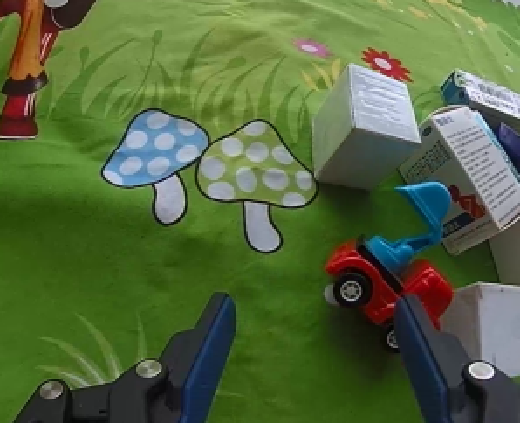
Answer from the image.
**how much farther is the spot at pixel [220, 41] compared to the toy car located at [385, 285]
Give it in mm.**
Around 72 millimeters

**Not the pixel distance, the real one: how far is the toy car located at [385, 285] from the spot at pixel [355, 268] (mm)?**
Around 14 millimeters

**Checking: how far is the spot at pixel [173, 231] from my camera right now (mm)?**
Around 143 millimeters

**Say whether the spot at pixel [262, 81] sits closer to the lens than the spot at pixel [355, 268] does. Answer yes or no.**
No

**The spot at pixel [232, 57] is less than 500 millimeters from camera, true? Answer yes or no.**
Yes

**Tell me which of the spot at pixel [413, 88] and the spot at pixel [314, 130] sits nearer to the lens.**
The spot at pixel [314, 130]

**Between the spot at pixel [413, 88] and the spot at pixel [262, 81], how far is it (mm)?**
Around 111 millimeters

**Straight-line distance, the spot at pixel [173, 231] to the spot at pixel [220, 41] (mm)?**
Around 126 millimeters

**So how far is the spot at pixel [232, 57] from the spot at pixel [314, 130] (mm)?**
Around 69 millimeters

